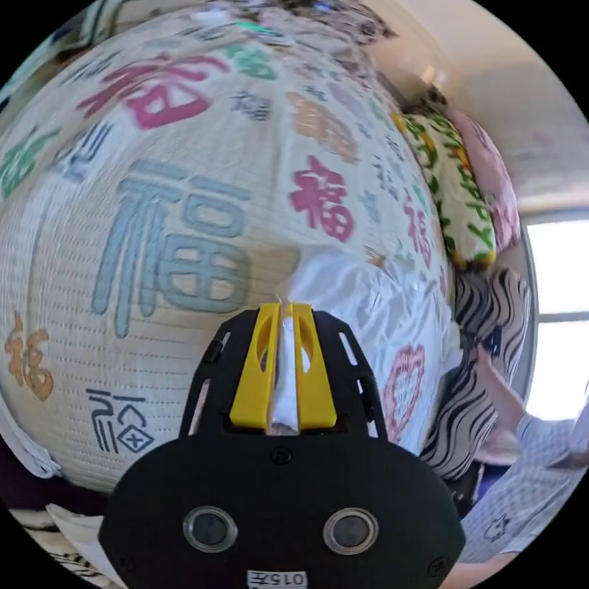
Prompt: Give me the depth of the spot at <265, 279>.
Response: 159 millimeters

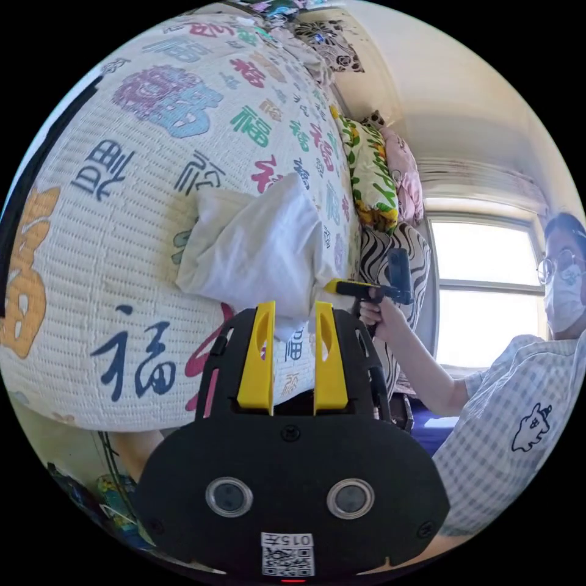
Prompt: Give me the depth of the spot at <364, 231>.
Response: 1103 millimeters

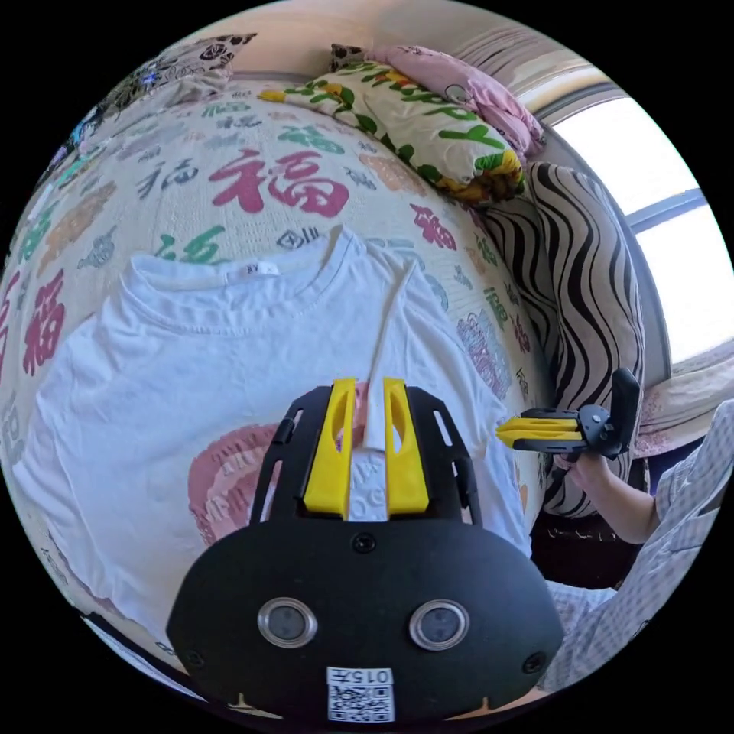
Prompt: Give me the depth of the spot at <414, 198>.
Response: 392 millimeters

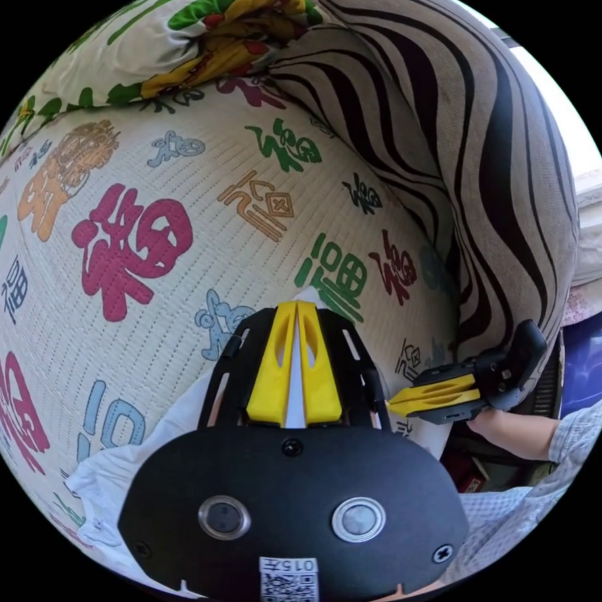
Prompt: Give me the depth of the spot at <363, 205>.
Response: 273 millimeters

